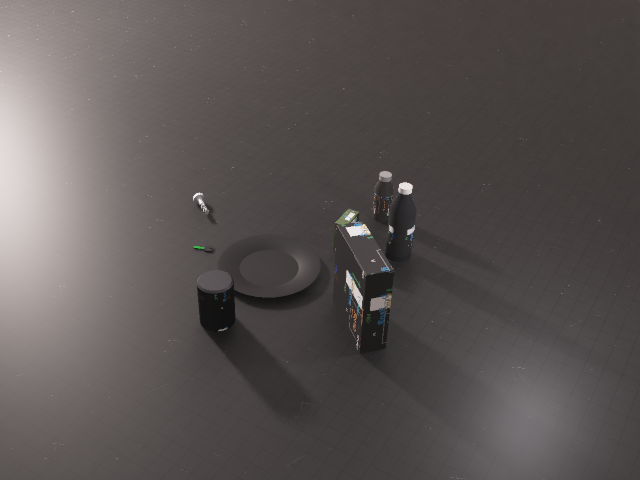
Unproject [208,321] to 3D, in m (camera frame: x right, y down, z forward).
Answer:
(-0.227, 0.166, 1.563)

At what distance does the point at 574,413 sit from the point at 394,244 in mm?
550

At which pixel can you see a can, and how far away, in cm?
(216, 300), 152.7 cm

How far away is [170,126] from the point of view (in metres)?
2.298

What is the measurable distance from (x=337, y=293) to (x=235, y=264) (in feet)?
0.886

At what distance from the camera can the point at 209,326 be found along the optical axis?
5.151 feet

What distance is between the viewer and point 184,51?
2.762 m

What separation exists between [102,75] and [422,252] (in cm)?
136.1

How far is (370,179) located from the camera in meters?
2.087

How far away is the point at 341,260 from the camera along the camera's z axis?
61.35 inches

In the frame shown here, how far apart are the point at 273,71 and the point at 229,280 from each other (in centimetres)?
128.5

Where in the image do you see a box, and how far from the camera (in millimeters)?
[362, 286], 1454 millimeters

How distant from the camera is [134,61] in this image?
2.677m

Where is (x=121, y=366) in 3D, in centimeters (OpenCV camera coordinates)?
(-38.7, 24.6, 149.4)

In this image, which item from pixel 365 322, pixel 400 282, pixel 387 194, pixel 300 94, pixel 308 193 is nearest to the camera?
pixel 365 322

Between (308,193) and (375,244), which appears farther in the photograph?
(308,193)

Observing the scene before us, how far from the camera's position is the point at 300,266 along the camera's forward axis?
1.758 m

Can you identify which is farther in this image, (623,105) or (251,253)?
(623,105)

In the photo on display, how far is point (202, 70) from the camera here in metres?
2.633
